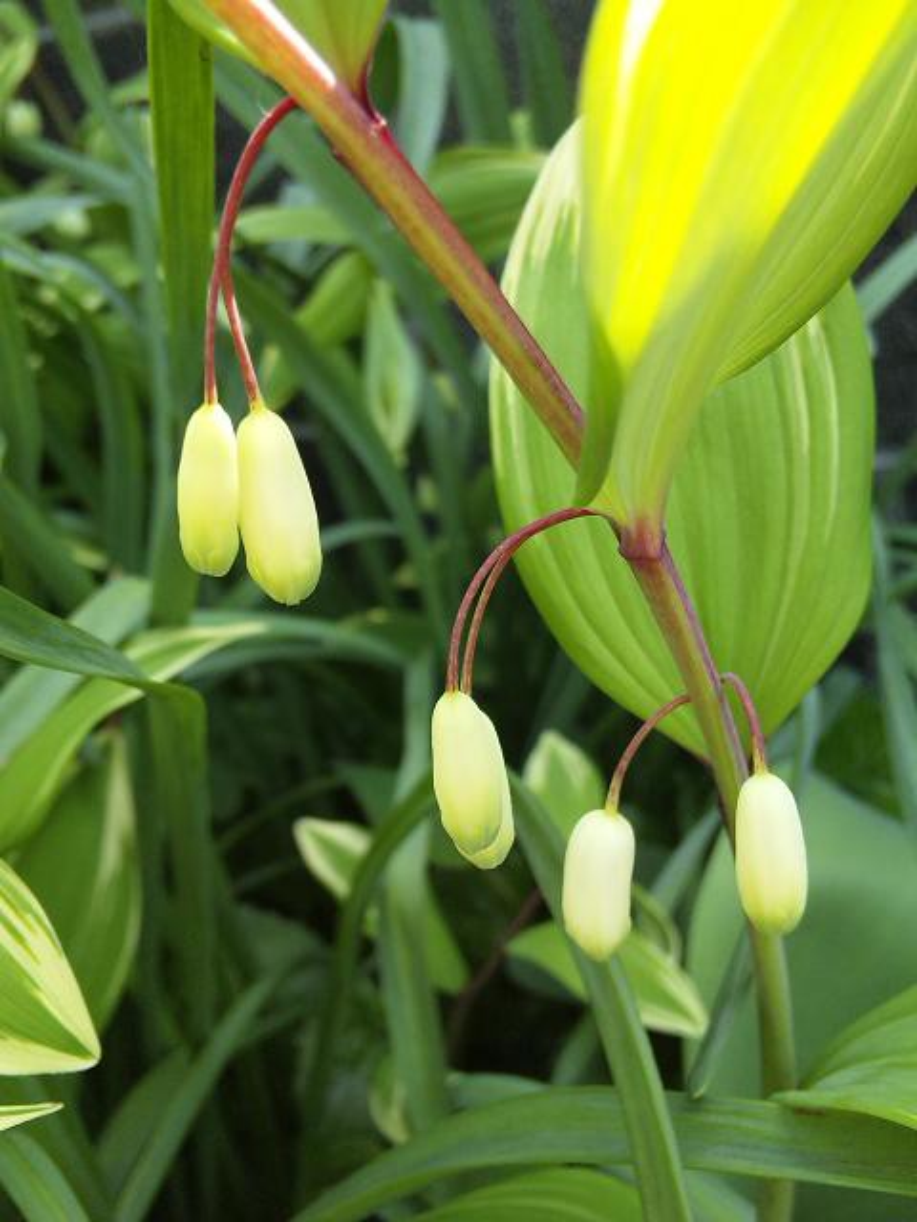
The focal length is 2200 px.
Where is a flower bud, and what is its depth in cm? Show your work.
Pixel: (276, 508)
Edges: (258, 403), (291, 606)
Size in the image = √((291 − 258)² + (606 − 403)²) = 206 px
Actual size ≈ 1.9 cm
Distance from the camera = focal length × actual size / size in the image = 2200 × 1.9 / 206 = 20.3 cm
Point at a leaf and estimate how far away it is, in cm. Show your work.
Pixel: (721, 495)
Edges: (532, 197), (801, 695)
Size in the image = √((801 − 532)² + (695 − 197)²) = 566 px
Actual size ≈ 6.7 cm
Distance from the camera = focal length × actual size / size in the image = 2200 × 6.7 / 566 = 26.0 cm
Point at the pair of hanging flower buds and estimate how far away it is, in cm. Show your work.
Pixel: (247, 457)
Edges: (255, 128), (274, 598)
Size in the image = √((274 − 255)² + (598 − 128)²) = 470 px
Actual size ≈ 4.3 cm
Distance from the camera = focal length × actual size / size in the image = 2200 × 4.3 / 470 = 20.1 cm
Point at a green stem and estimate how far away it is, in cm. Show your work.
Pixel: (730, 783)
Edges: (667, 548), (788, 1219)
Size in the image = √((788 − 667)² + (1219 − 548)²) = 682 px
Actual size ≈ 6.8 cm
Distance from the camera = focal length × actual size / size in the image = 2200 × 6.8 / 682 = 21.9 cm
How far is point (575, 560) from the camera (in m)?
0.250
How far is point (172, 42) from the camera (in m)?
0.229
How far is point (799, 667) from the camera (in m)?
0.255
